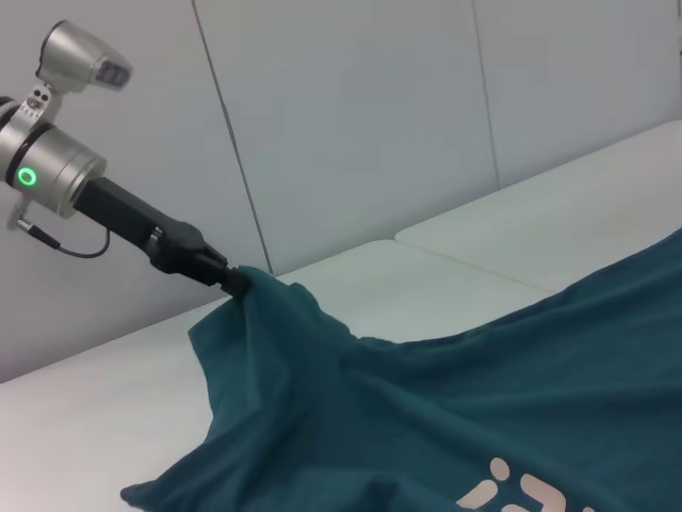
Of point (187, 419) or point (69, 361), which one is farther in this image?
point (69, 361)

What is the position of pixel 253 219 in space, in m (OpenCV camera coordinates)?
(-0.130, -0.054, 0.886)

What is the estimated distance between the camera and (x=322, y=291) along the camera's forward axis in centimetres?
80.1

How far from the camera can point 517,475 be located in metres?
0.393

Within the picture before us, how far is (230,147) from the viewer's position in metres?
0.846

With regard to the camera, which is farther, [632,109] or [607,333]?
[632,109]

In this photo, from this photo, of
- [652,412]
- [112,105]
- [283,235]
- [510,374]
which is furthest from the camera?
[283,235]

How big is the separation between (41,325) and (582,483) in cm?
67.5

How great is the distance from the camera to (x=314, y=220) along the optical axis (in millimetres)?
922

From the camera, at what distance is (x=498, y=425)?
0.452 m

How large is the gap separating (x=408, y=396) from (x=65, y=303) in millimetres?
514

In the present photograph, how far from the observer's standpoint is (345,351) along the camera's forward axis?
1.791 ft

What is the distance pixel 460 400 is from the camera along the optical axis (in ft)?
1.600

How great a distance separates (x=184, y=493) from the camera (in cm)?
44.9

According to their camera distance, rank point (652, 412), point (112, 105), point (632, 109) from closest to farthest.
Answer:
point (652, 412), point (112, 105), point (632, 109)

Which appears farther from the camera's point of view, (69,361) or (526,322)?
(69,361)

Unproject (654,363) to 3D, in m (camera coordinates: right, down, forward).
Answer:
(0.225, 0.077, 0.478)

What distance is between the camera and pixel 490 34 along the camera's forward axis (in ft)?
3.140

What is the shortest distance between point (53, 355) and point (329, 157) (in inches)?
17.44

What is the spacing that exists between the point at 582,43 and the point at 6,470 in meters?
0.966

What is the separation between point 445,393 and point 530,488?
12.6cm

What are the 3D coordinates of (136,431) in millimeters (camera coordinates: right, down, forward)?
(-192, 158, 594)

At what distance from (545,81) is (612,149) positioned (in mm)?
175
